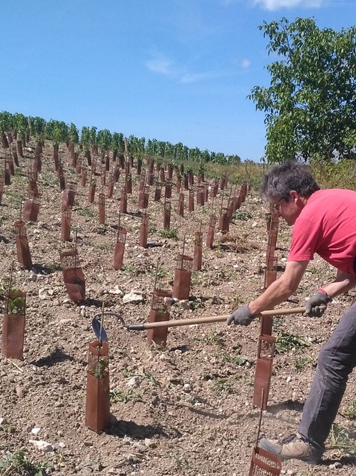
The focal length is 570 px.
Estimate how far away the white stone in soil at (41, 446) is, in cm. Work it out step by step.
Edge pixels: (28, 440), (54, 448)
Real size ≈ 12.8 cm
Size in pixels = √((54 - 28)² + (448 - 440)²) = 27 px
Distance from the camera = focal length × real size / size in pixels = 570 × 12.8 / 27 = 270.2 cm
